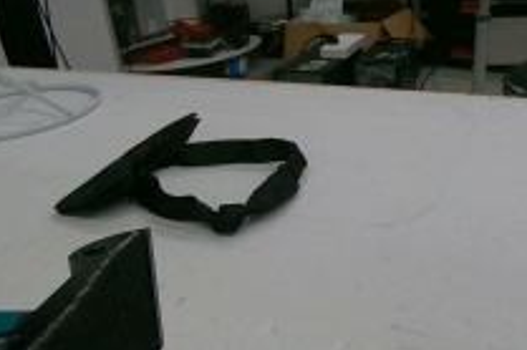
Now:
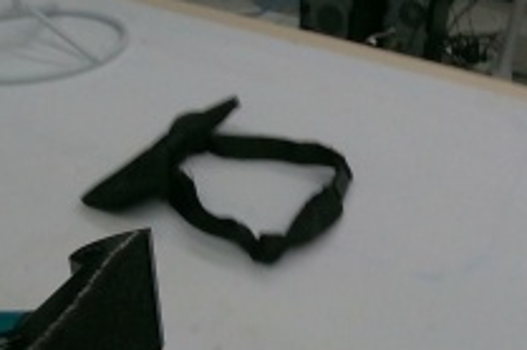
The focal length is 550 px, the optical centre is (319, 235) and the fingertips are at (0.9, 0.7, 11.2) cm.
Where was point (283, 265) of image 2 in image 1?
[244, 233]
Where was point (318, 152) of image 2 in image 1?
[273, 146]
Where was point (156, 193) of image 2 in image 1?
[123, 194]
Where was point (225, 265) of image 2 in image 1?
[189, 239]
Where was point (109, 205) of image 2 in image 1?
[80, 208]
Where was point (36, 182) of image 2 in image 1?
[13, 204]
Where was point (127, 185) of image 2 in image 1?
[95, 189]
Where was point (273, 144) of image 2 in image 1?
[231, 146]
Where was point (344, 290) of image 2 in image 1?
[301, 244]
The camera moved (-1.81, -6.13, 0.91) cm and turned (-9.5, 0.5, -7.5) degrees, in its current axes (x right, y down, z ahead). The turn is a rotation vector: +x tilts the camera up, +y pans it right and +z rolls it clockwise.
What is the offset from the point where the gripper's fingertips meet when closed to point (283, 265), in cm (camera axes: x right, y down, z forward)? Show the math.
Match in image 1: (244, 233)
Lens distortion: small
With the camera's turn undone = (244, 233) rotated by (9.5, -0.5, 7.5) degrees = (245, 131)
Disparity in y = 131 − 265 = -134 px
Pixels from centre = 131 − 235 = -104 px
Depth = (focal length × move down − pixels from centre × move ahead) / disparity = (550 × (-6.13) − (-104) × 0.91) / (-134) = (-3371.5 − (-94.64)) / (-134) = -3276.86 / (-134) = 24.5 cm
Right of the camera = (x − centre x) × depth / focal length = (283 − 319) × 24.5 / 550 = -1.6 cm
Down from the camera = (y − centre y) × depth / focal length = (265 − 235) × 24.5 / 550 = 1.3 cm
From the fingertips = (right, down, depth) − fingertips = (-1.6, 1.3, 24.5) − (0.9, 0.7, 11.2) = (-2.5, 0.6, 13.3) cm
Would closing now pinch that exact spot? no
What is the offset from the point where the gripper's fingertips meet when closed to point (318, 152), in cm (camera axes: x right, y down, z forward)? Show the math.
Match in image 1: (273, 146)
Lens distortion: small
With the camera's turn undone = (273, 146) rotated by (9.5, -0.5, 7.5) degrees = (285, 43)
Disparity in y = 43 − 152 = -109 px
Pixels from centre = 43 − 235 = -192 px
Depth = (focal length × move down − pixels from centre × move ahead) / disparity = (550 × (-6.13) − (-192) × 0.91) / (-109) = (-3371.5 − (-174.72)) / (-109) = -3196.78 / (-109) = 29.3 cm
Right of the camera = (x − centre x) × depth / focal length = (318 − 319) × 29.3 / 550 = -0.1 cm
Down from the camera = (y − centre y) × depth / focal length = (152 − 235) × 29.3 / 550 = -4.4 cm
From the fingertips = (right, down, depth) − fingertips = (-0.1, -4.4, 29.3) − (0.9, 0.7, 11.2) = (-1.0, -5.1, 18.1) cm
Would closing now pinch that exact spot? no
